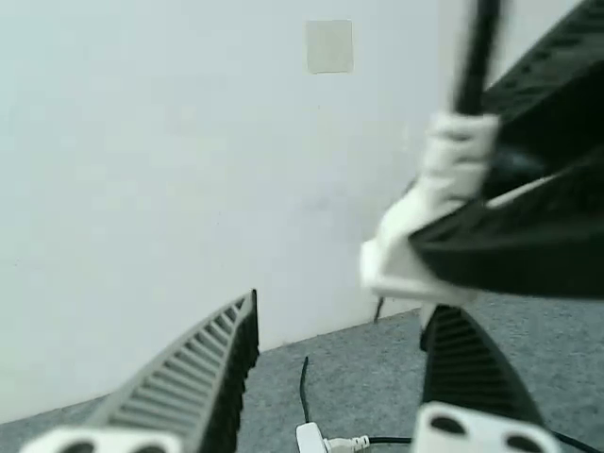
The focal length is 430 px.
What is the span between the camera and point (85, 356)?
19.47 inches

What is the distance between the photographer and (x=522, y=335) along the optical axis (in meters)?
0.500

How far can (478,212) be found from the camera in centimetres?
7.1

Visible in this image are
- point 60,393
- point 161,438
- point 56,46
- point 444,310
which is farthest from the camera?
point 60,393

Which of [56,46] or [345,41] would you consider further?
[345,41]

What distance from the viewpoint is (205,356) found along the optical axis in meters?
0.096

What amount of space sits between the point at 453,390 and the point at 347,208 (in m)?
0.461

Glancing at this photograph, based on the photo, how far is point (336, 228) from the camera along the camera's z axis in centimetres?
54.2

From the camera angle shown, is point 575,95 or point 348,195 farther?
point 348,195

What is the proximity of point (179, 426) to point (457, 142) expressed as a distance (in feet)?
0.239

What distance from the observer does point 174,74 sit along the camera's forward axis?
1.522ft

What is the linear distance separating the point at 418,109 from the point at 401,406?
0.351 m

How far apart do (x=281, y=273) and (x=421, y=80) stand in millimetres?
299

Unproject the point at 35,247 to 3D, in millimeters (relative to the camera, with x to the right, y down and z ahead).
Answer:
(-285, 23, 460)

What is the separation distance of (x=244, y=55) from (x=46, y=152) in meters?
0.235

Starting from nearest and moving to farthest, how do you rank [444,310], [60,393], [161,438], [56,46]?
[161,438]
[444,310]
[56,46]
[60,393]

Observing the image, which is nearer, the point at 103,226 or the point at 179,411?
the point at 179,411

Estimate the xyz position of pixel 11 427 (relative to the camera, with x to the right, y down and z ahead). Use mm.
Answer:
(-323, 225, 474)

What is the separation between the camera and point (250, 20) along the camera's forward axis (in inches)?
18.69

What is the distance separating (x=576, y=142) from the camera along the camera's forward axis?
0.081m

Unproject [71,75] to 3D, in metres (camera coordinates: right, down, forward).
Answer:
(-0.234, -0.154, 0.438)

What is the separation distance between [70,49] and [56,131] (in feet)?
0.277

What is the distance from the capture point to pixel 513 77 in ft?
0.289
